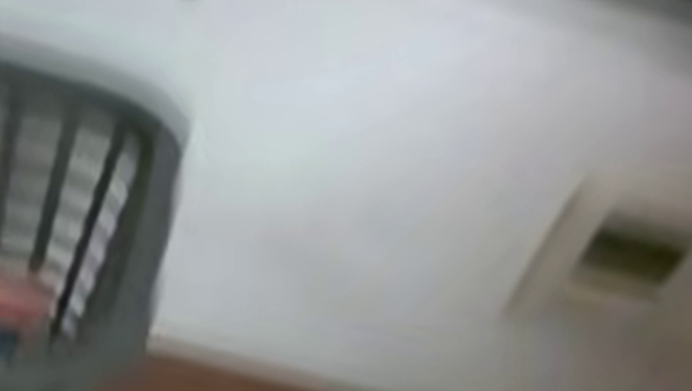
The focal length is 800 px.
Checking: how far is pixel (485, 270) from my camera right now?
73.3 cm
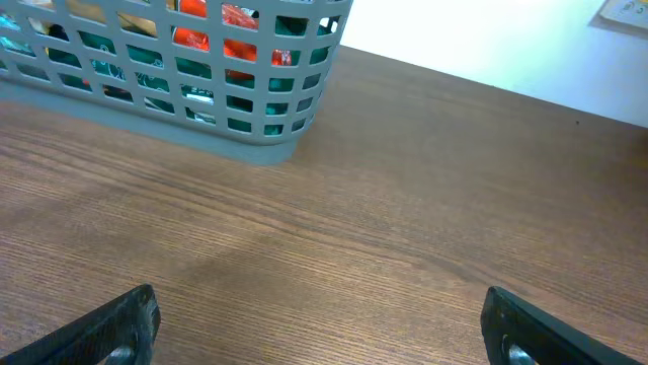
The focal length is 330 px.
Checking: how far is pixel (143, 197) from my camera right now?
27.4 cm
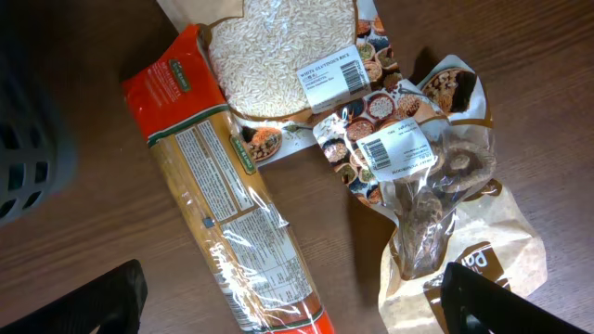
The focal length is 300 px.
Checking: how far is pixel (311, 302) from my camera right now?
23.8 cm
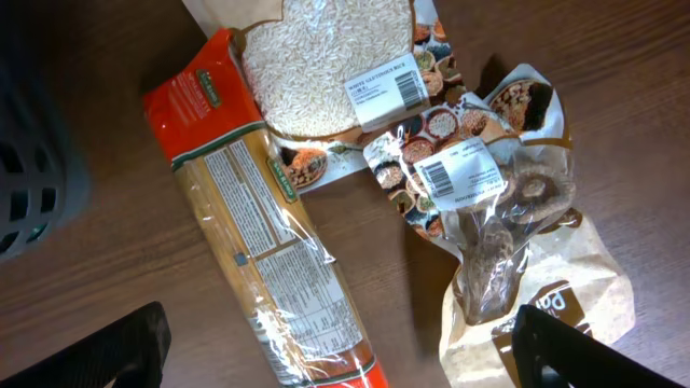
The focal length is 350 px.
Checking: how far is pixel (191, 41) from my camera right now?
26.6 cm
